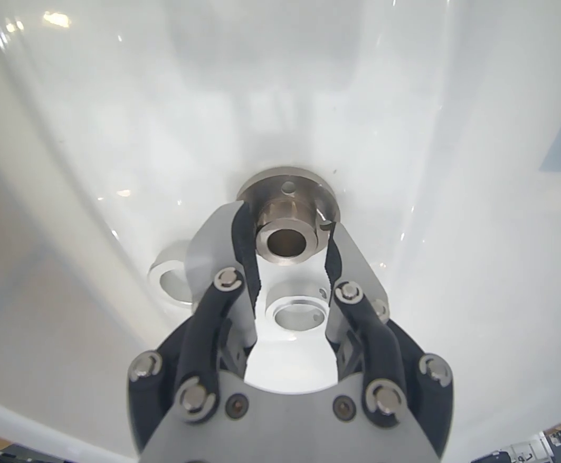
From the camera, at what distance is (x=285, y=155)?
119 millimetres

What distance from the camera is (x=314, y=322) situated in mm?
191

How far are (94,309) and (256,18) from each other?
216 mm

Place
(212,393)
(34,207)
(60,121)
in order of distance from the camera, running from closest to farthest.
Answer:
(212,393) → (60,121) → (34,207)

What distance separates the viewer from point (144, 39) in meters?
0.092

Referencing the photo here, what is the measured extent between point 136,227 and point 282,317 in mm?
118

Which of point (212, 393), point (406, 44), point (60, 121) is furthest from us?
point (60, 121)

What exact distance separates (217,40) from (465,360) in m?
0.347

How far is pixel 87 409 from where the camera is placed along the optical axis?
0.141m

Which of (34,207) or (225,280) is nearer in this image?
(225,280)

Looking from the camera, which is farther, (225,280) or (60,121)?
(60,121)

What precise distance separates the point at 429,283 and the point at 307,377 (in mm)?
193

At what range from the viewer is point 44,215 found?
5.72 inches

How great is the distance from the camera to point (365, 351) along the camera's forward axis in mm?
70

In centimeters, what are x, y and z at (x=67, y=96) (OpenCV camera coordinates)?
(-9.1, -5.7, 10.5)

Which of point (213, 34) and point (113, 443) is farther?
point (113, 443)

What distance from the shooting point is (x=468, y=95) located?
0.313 feet

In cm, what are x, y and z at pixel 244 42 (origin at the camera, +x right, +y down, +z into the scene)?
(-1.4, -7.0, 9.1)

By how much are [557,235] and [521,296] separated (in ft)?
0.212

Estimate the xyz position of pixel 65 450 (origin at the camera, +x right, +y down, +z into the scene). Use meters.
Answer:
(-0.106, 0.107, 0.115)

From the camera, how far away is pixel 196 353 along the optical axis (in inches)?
2.76

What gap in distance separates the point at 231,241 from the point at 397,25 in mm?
100

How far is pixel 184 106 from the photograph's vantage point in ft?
0.349
